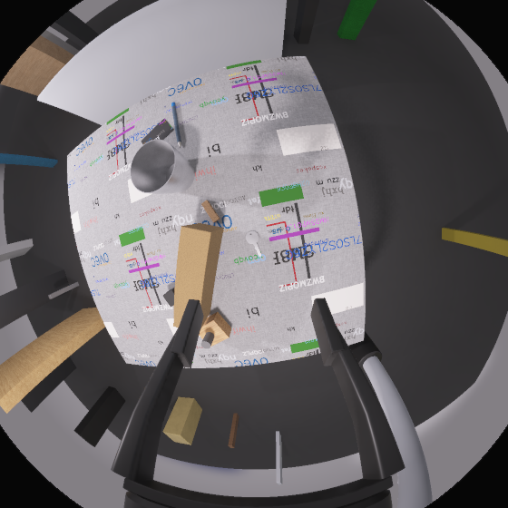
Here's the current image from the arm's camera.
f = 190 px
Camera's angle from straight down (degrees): 12
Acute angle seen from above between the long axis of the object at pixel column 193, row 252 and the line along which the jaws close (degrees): 77
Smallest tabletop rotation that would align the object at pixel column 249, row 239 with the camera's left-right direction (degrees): 68
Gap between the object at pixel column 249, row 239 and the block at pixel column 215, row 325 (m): 0.17
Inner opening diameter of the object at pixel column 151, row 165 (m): 0.10
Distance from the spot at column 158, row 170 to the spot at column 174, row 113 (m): 0.16
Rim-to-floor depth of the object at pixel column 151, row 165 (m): 0.12
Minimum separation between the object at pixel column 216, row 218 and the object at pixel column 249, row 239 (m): 0.07
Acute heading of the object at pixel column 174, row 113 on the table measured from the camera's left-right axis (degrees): 76
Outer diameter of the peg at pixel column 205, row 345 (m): 0.02
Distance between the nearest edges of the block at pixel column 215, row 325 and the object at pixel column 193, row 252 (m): 0.01
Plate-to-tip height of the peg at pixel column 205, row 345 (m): 0.04
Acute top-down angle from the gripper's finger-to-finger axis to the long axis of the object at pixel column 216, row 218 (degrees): 57
